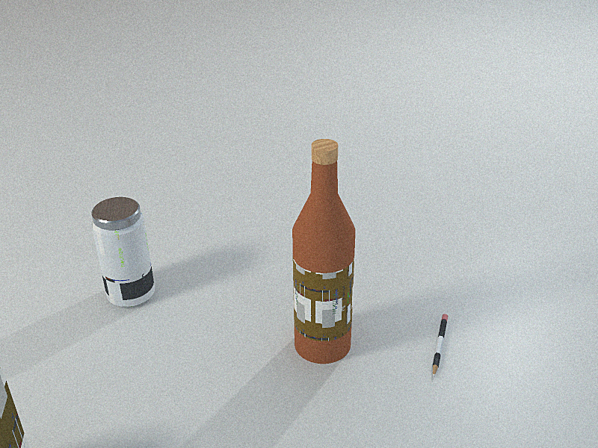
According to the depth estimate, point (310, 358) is 925 millimetres from the camera.
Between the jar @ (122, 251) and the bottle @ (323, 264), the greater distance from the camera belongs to the jar.
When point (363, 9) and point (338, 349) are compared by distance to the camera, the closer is point (338, 349).
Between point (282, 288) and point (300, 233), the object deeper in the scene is point (282, 288).
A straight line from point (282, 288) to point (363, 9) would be 1363 millimetres long.
